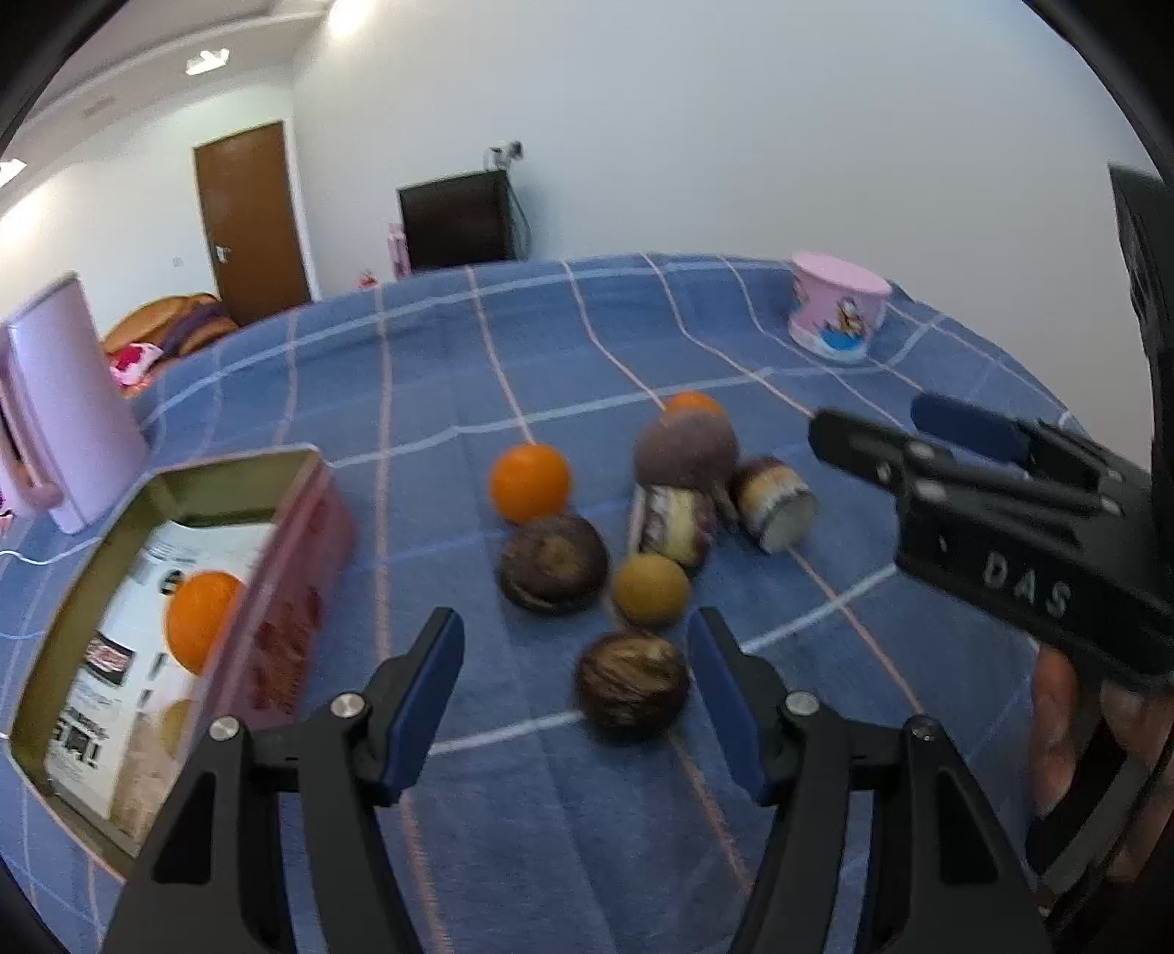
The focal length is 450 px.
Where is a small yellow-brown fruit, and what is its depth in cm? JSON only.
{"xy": [650, 591], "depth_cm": 15.2}
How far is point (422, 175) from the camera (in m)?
1.679
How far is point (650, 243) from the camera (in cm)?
118.6
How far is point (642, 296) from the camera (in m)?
0.388
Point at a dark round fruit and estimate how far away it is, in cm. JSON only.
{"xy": [629, 677], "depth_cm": 12.5}
